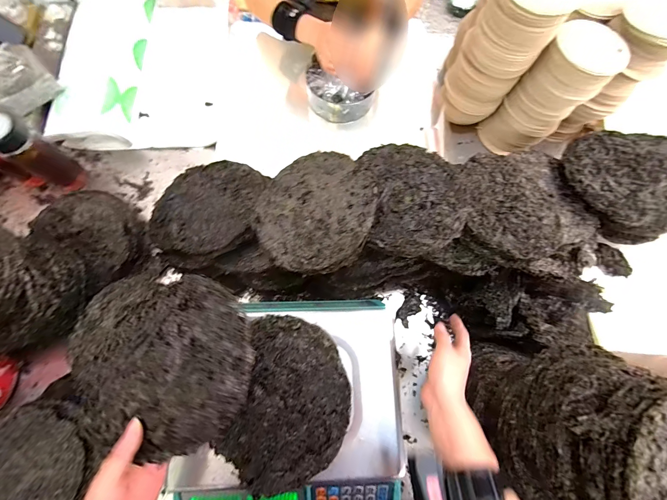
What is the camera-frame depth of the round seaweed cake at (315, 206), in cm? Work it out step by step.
Edges: (255, 209), (376, 209)
Real size across the view ≈ 19.3 cm
Size in pixels = 376 - 255 = 121 px
Focal length ≈ 290 px
Distance = focal length · real size / size in pixels = 290 · 19.3 / 121 = 46.3 cm
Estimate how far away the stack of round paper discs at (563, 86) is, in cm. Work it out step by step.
Edges: (611, 29), (490, 151)
Real size across the view ≈ 39.0 cm
Size in pixels = √((611 - 490)² + (151 - 29)²) = 172 px
Distance = focal length · real size / size in pixels = 290 · 39.0 / 172 = 65.8 cm
